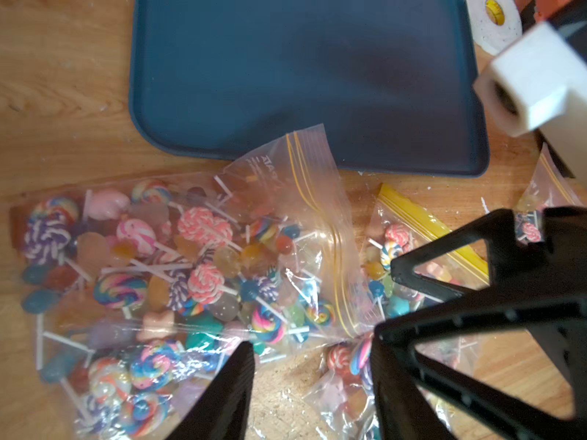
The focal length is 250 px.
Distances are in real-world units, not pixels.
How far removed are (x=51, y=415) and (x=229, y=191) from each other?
172mm

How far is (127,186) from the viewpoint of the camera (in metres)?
0.192

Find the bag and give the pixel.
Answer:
(296, 213)

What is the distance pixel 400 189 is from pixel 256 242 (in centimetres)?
16.6

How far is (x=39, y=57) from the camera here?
0.609ft

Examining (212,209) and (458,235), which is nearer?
(458,235)

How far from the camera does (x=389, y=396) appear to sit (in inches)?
2.89

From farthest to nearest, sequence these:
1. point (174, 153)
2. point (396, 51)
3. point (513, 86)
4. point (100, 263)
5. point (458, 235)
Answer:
point (396, 51), point (174, 153), point (100, 263), point (458, 235), point (513, 86)

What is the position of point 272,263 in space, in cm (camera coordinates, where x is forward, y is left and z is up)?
(18.6, 1.5, -3.0)

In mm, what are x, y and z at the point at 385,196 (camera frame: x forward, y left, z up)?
(250, -97, 23)

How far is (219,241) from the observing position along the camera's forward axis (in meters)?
0.188

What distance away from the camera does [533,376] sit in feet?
0.922

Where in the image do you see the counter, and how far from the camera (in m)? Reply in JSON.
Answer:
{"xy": [29, 95], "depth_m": 0.181}

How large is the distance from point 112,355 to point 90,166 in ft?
0.401

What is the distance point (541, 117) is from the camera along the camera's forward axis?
87 mm

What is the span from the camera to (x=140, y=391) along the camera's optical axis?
162mm

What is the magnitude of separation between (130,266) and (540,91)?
0.230 metres

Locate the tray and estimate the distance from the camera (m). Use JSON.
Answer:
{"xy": [296, 76], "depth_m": 0.237}

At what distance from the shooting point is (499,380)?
0.874ft

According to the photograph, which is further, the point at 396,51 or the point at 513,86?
the point at 396,51
